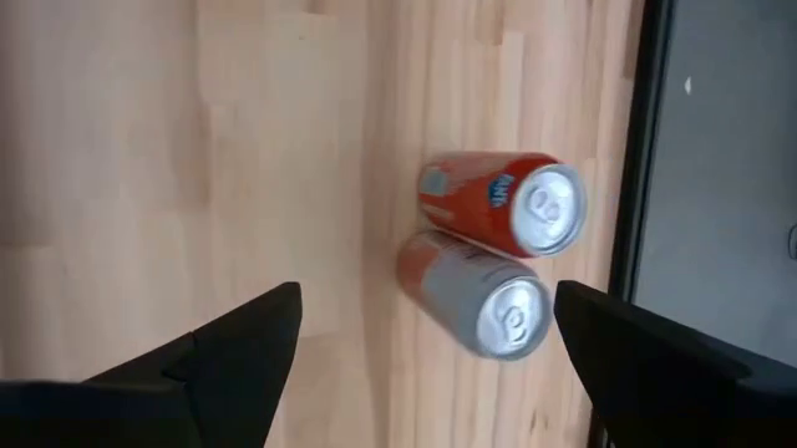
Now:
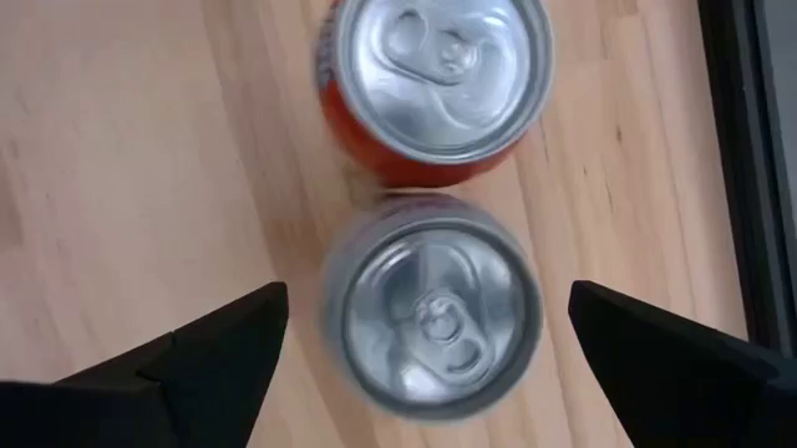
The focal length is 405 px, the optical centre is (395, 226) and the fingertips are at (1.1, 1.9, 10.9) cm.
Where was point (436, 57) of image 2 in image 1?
[548, 214]
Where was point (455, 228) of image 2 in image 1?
[527, 280]
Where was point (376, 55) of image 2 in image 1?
[529, 210]
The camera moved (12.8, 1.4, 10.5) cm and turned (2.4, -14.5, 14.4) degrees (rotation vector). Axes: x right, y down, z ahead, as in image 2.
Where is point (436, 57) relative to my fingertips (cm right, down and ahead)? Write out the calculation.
Match in image 1: (548, 214)
Lens distortion: small
With the camera's turn undone = (548, 214) rotated by (-2.4, 14.5, -14.4) degrees = (672, 173)
Parallax in x = 672 − 436 = 236 px
Pixels from centre = 672 − 395 = 277 px
Depth = (focal length × move right − pixels from centre × move ahead) ÷ parallax = (405 × 12.8 − 277 × 10.5) ÷ 236 = (5184 − 2908.5) ÷ 236 = 2275.5 ÷ 236 = 9.6 cm
Right of the camera = (x − centre x) × depth ÷ focal length = (436 − 395) × 9.6 ÷ 405 = 1.0 cm
Down from the camera = (y − centre y) × depth ÷ focal length = (57 − 226) × 9.6 ÷ 405 = -4.0 cm
Offset = (right, down, depth) − fingertips = (1.0, -4.0, 9.6) − (1.1, 1.9, 10.9) = (-0.1, -5.9, -1.3) cm
Would closing now pinch that exact spot? no
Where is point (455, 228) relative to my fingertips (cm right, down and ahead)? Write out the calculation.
Match in image 1: (527, 280)
Lens distortion: small
With the camera's turn undone = (527, 280) rotated by (-2.4, 14.5, -14.4) degrees = (667, 252)
Parallax in x = 667 − 455 = 212 px
Pixels from centre = 667 − 395 = 272 px
Depth = (focal length × move right − pixels from centre × move ahead) ÷ parallax = (405 × 12.8 − 272 × 10.5) ÷ 212 = (5184 − 2856) ÷ 212 = 2328 ÷ 212 = 11.0 cm
Right of the camera = (x − centre x) × depth ÷ focal length = (455 − 395) × 11.0 ÷ 405 = 1.6 cm
Down from the camera = (y − centre y) × depth ÷ focal length = (228 − 226) × 11.0 ÷ 405 = 0.1 cm
Offset = (right, down, depth) − fingertips = (1.6, 0.1, 11.0) − (1.1, 1.9, 10.9) = (0.5, -1.8, 0.1) cm
Would closing now pinch that exact spot? maybe
